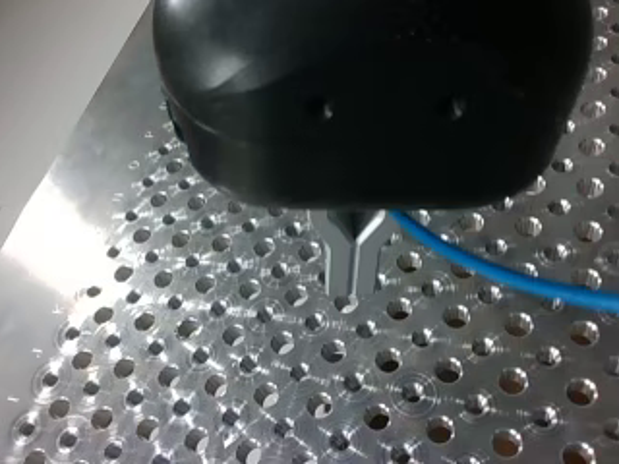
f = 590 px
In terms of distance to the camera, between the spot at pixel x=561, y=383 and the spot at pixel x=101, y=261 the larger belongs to the spot at pixel x=101, y=261.
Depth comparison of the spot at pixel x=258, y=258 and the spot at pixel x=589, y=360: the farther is the spot at pixel x=258, y=258.
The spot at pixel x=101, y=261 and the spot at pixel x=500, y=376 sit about 17 centimetres from each other.
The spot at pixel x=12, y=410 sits 23 centimetres from the camera.
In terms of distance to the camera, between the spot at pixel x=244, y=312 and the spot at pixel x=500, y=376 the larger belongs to the spot at pixel x=244, y=312.
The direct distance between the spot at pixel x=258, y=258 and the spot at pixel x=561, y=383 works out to 12 centimetres.
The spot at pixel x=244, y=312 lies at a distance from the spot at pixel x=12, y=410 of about 10 centimetres.
